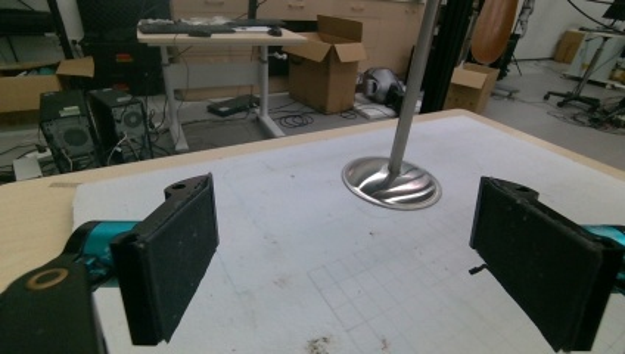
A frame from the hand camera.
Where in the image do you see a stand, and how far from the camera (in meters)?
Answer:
(x=406, y=114), 0.43 m
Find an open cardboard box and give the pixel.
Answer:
(x=329, y=62)
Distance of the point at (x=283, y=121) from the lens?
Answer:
2.32 m
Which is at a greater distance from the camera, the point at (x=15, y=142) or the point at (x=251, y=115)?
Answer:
the point at (x=251, y=115)
